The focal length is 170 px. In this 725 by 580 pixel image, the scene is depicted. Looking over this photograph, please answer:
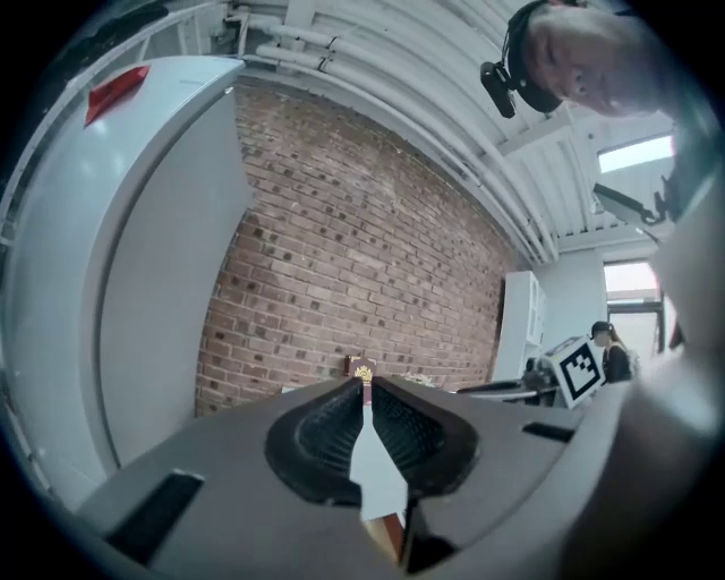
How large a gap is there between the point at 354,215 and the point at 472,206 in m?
1.31

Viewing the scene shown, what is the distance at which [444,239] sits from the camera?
117.1 centimetres

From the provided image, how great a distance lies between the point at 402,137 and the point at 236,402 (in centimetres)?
204.7

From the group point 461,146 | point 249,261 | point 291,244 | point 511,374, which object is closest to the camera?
point 249,261

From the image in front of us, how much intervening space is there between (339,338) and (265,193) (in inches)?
31.48

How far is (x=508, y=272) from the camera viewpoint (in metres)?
1.65

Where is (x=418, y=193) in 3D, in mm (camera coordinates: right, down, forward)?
(385, -695, 1102)

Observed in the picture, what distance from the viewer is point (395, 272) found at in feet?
3.17

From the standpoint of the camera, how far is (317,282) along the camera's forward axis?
782mm

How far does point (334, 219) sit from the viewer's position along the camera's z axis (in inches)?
32.79

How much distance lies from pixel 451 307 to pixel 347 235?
87.9 centimetres

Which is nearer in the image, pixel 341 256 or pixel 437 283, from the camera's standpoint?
pixel 341 256

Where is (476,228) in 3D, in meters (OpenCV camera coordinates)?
(1.053, -0.580, 1.396)

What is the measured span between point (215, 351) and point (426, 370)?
1170mm

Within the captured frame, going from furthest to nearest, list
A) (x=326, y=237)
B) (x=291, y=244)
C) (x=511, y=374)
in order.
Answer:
(x=511, y=374), (x=326, y=237), (x=291, y=244)

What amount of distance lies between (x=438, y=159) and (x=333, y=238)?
4.386 ft

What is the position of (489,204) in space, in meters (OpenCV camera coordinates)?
(1.363, -0.929, 1.501)

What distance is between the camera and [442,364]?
1084mm

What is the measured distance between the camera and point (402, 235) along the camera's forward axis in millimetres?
1006

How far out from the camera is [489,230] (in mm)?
1523

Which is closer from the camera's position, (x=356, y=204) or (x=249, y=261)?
(x=249, y=261)

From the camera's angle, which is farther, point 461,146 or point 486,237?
point 486,237

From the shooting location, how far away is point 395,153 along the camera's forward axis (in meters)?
1.05
